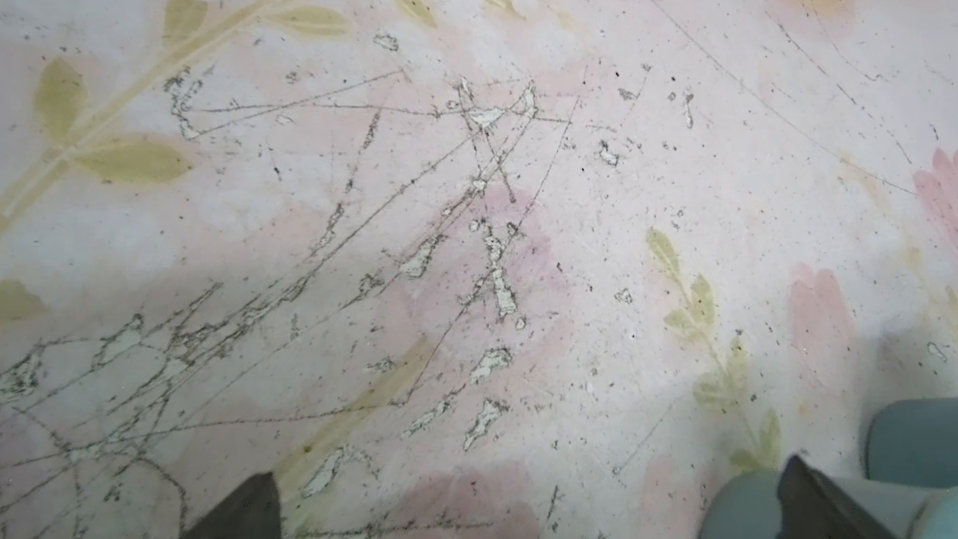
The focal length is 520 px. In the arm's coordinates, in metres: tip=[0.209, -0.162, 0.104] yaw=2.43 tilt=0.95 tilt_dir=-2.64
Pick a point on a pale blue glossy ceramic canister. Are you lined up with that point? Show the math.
Pale blue glossy ceramic canister: pixel (957, 528)
Going straight down, the gripper lands at: (411, 478)
Offset right in the image: about 0.143 m
Offset up in the image: about -0.013 m
Image right, in the arm's axes = (cos(yaw), sin(yaw)) = (cos(2.43), sin(2.43)) = (-0.757, 0.653)
Image up, in the arm's axes = (-sin(yaw), cos(yaw)) = (-0.653, -0.757)
Move = offset right * image right + offset up * image up = 0.143 * (-0.757, 0.653) + (-0.013) * (-0.653, -0.757) = (-0.100, 0.103) m
Goal = tip + move = (0.209, -0.162) + (-0.100, 0.103) = (0.109, -0.059) m
Length of the move = sqrt((-0.100)^2 + 0.103^2) = 0.144 m
Lined up (within 0.02 m)? 0.144 >= 0.02, so no
